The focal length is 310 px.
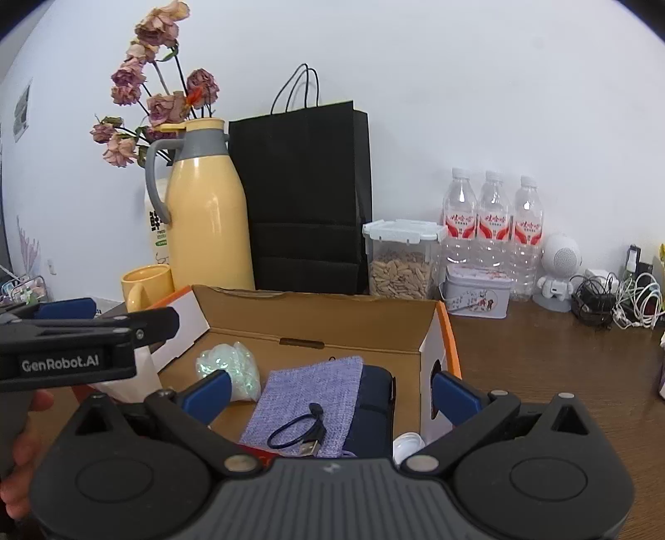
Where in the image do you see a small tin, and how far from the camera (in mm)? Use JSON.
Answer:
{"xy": [476, 297], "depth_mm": 437}

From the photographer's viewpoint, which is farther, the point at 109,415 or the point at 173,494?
the point at 109,415

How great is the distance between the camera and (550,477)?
0.140ft

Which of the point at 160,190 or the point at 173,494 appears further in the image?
the point at 160,190

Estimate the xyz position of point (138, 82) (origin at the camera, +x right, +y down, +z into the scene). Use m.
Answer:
(-0.354, -0.394, 0.371)

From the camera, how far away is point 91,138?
72.9 cm

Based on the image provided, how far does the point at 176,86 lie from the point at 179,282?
1.850 ft

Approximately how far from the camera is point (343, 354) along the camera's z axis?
1.190 ft

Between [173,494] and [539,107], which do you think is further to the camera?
[539,107]

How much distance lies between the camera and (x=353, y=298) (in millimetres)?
351

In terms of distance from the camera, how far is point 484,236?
0.478 meters

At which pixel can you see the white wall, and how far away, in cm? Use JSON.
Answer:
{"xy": [457, 83], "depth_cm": 42.8}

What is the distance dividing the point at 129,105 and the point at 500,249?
104.6cm

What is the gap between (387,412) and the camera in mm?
235

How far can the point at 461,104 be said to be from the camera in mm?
443

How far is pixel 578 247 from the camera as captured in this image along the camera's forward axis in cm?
45.9

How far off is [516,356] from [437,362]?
0.519ft

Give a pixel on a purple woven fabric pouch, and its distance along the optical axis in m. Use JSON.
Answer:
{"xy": [307, 399], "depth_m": 0.249}

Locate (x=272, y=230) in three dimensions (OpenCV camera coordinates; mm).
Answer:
(-109, -123, 533)

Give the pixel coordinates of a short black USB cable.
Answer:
(316,432)

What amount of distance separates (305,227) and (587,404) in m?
0.484

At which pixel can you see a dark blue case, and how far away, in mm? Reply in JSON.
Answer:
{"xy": [374, 409], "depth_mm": 231}
